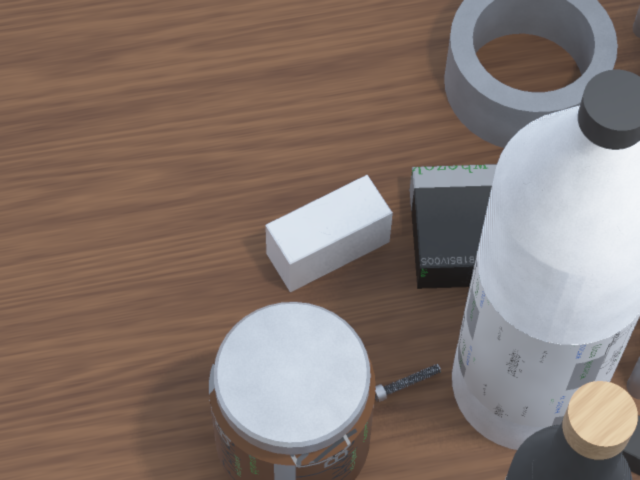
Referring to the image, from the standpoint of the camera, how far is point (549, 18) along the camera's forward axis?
3.420ft

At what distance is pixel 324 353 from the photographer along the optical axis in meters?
0.849

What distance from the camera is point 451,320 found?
96.9 centimetres

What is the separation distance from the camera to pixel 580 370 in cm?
82.6

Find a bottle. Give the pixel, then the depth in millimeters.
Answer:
(554, 265), 726 millimeters

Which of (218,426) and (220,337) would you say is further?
(220,337)

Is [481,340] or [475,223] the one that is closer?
[481,340]

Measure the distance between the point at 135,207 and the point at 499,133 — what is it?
9.11 inches

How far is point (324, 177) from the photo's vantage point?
1013mm

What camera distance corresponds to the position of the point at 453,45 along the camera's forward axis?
3.285 ft

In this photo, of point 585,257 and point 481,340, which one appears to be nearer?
point 585,257

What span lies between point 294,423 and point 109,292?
7.63 inches

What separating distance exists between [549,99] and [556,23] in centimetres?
8.1

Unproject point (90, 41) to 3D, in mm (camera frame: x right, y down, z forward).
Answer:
(-150, -130, 1057)

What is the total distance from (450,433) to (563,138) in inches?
11.15

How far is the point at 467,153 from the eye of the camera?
102.2 cm

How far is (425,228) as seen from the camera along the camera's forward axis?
963 millimetres

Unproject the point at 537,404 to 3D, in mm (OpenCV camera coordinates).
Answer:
(117, 88, 867)
